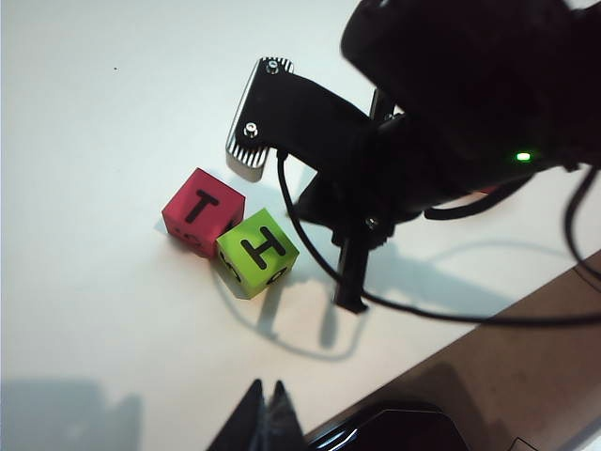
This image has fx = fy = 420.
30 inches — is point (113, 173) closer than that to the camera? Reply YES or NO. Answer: YES
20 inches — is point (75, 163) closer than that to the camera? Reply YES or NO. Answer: YES
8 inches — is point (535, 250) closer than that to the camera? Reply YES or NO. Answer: NO
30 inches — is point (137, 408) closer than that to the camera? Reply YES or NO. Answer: YES
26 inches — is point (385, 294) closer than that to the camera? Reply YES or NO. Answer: YES
